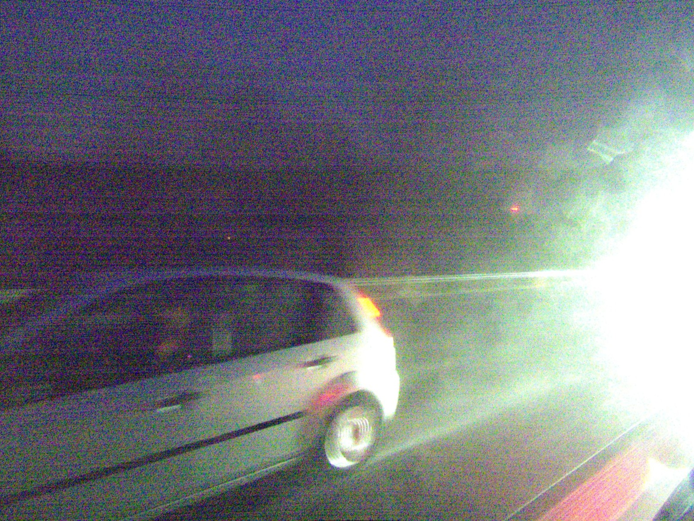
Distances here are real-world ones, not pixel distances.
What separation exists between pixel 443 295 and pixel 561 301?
13.8 feet

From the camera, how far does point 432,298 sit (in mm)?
15453

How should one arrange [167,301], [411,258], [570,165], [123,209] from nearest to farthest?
1. [167,301]
2. [123,209]
3. [411,258]
4. [570,165]

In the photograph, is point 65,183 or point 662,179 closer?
point 65,183

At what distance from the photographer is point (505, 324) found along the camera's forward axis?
9.55 m

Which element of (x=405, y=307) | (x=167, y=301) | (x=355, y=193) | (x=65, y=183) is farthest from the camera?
(x=355, y=193)

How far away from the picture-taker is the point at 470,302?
14.0 m

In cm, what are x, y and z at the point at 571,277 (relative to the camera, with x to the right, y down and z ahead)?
(1482, 110, 2790)

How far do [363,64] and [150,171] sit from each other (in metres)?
18.4

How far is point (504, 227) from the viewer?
35.1 m

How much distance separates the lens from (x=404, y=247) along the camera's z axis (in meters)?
25.7

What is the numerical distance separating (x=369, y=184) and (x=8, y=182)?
18970 mm

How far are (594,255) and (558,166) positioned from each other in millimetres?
10156

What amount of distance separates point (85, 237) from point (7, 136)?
4.06 metres

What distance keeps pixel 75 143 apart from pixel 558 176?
121 feet

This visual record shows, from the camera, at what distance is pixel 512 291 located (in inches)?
741

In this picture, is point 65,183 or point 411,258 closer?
point 65,183

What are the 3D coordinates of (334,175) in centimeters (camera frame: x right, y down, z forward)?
(-67, -471, 2480)

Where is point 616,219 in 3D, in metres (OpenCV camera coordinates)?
(35.62, -5.16, 55.58)

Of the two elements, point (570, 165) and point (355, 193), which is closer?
point (355, 193)

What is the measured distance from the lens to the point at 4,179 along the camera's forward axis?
15525 millimetres

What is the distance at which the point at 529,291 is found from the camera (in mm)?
18485

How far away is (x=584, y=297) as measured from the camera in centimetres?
1609
